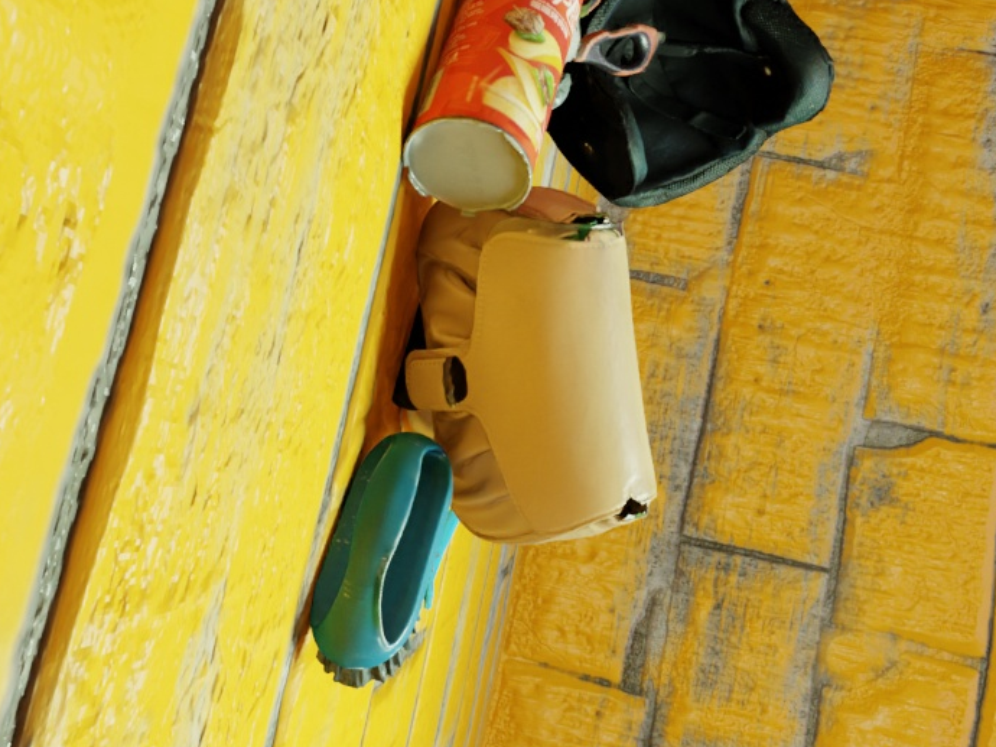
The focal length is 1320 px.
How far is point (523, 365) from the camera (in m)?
0.695
